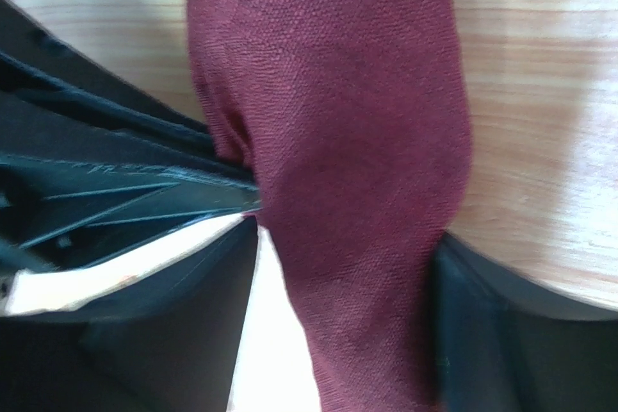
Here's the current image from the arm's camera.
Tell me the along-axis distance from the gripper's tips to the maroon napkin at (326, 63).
1.0 cm
